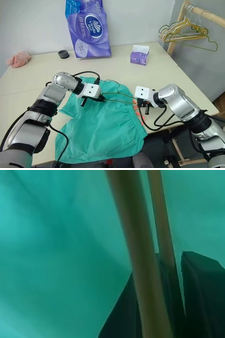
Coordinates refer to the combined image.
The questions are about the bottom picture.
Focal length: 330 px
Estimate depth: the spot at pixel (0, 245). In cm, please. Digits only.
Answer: 14.1
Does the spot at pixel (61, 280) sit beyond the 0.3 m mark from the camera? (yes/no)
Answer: no
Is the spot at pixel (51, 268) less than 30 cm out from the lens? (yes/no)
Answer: yes
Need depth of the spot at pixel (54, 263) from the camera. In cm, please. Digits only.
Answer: 14.0
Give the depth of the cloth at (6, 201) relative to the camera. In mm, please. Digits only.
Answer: 138
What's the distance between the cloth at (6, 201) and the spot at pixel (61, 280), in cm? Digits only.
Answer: 4.0
